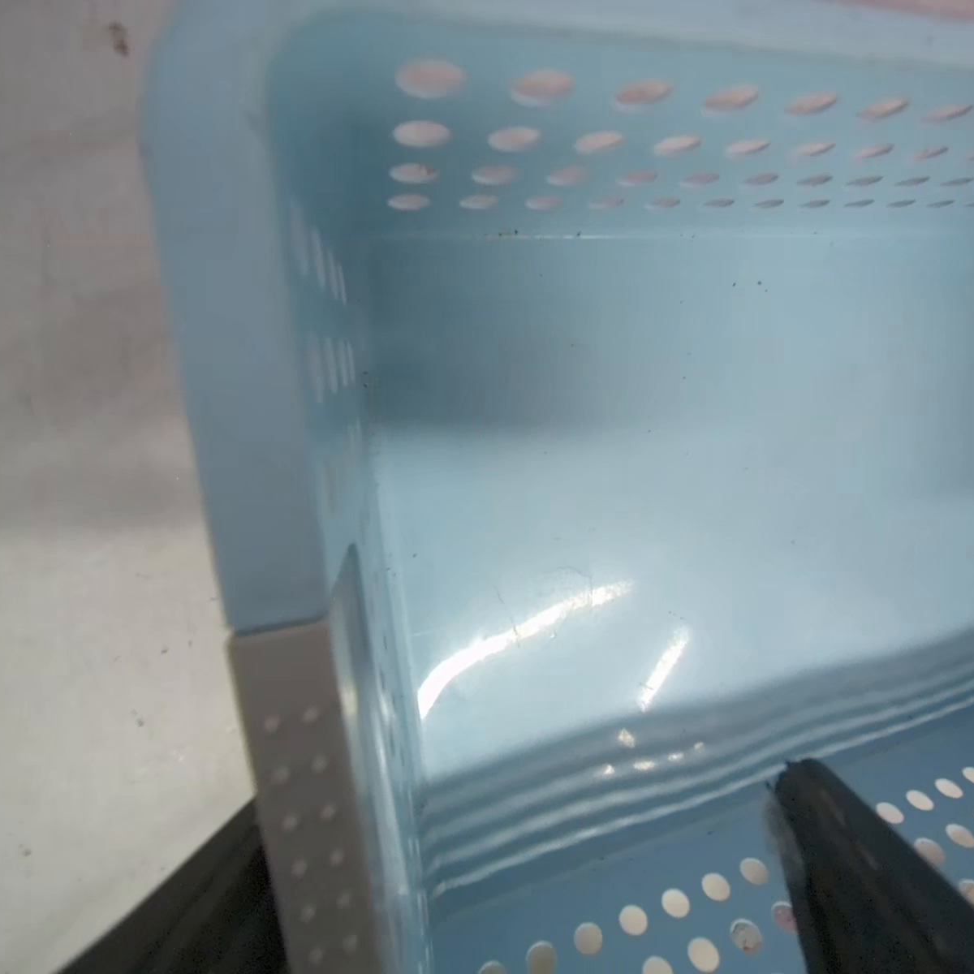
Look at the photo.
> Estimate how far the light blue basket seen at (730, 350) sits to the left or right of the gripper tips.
Right by 52 millimeters
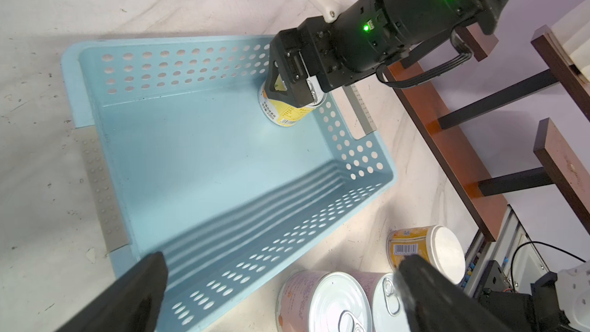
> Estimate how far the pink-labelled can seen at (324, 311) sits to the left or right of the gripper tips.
Right by 36 millimeters
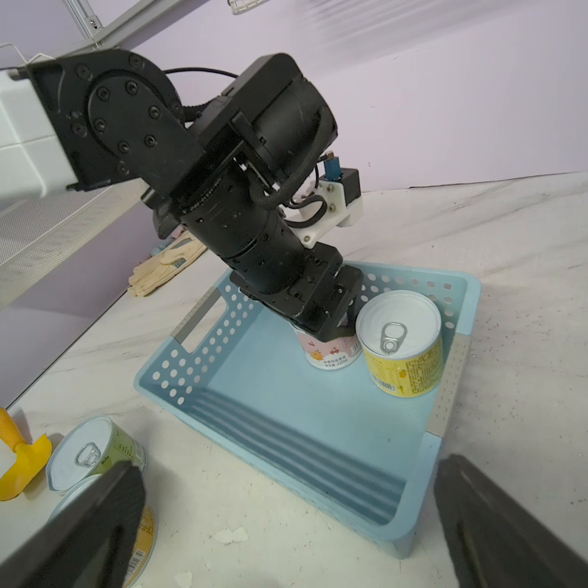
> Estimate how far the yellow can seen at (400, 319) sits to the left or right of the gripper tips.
Right by 105 millimeters
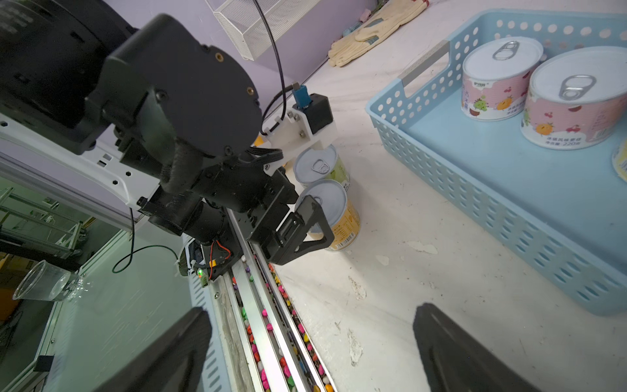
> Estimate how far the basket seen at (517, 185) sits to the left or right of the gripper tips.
Right by 231 millimeters
